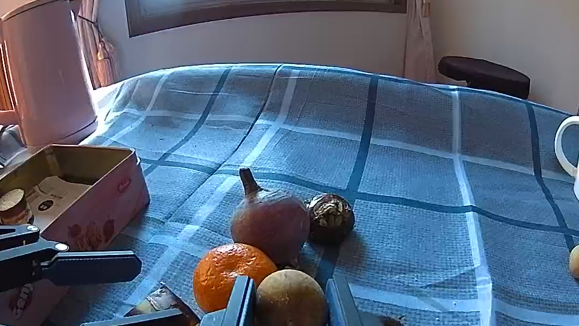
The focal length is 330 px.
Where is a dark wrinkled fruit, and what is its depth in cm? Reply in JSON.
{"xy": [330, 211], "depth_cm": 22.4}
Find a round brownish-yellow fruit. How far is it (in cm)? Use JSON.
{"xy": [292, 306], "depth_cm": 10.7}
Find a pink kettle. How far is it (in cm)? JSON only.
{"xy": [40, 70], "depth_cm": 35.3}
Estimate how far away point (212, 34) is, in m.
1.236
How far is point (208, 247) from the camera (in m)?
0.229
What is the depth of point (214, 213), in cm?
25.9
